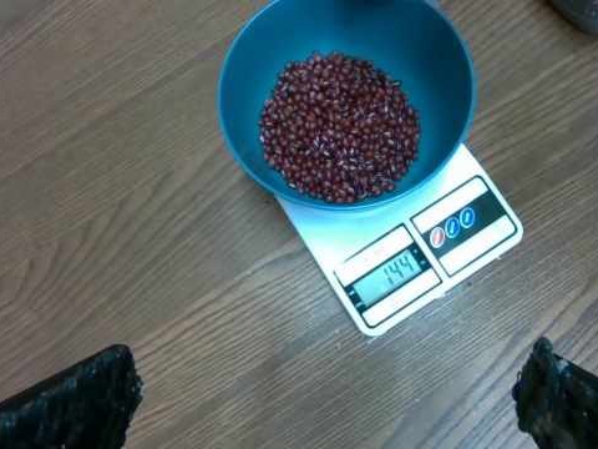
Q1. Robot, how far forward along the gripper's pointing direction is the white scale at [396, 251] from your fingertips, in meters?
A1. ~0.207 m

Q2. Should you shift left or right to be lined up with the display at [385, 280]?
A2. right

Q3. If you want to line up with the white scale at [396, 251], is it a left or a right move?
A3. right

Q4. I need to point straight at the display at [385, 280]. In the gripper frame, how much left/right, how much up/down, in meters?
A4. right: 0.039 m; down: 0.104 m

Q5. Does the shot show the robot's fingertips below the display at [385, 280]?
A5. yes

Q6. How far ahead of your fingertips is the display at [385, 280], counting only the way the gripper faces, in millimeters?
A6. ~194 mm

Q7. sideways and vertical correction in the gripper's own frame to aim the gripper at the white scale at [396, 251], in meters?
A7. right: 0.048 m; down: 0.086 m

